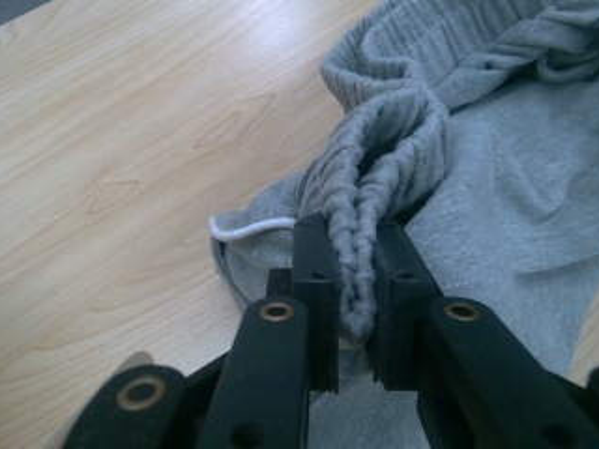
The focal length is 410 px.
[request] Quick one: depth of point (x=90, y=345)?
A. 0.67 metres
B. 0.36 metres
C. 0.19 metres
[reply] C
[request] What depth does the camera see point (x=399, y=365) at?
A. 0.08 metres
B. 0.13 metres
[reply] A
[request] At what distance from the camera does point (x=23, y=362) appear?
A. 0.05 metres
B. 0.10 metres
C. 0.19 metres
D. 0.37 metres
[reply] C
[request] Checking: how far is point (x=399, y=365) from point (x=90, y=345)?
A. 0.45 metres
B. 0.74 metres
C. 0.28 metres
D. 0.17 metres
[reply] D
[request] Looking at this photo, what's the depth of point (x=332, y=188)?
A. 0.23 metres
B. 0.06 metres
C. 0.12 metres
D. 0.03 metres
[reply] C
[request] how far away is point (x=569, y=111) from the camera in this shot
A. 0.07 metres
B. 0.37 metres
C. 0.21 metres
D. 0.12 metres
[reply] C
